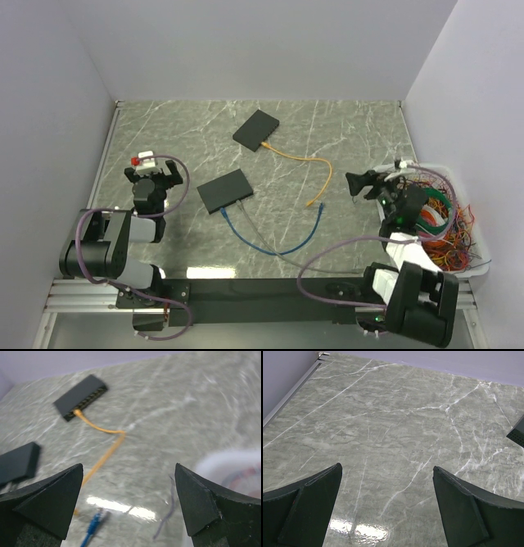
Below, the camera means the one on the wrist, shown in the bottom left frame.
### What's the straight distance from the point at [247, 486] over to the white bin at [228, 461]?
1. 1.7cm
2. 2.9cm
2

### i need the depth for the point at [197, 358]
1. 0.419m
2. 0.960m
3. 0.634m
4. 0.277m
1

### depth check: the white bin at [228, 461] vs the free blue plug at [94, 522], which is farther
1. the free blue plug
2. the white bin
1

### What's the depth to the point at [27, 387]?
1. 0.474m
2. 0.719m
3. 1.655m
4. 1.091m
2

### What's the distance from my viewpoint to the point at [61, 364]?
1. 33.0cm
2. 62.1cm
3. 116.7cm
2

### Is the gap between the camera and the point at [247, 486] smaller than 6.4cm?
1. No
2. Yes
1

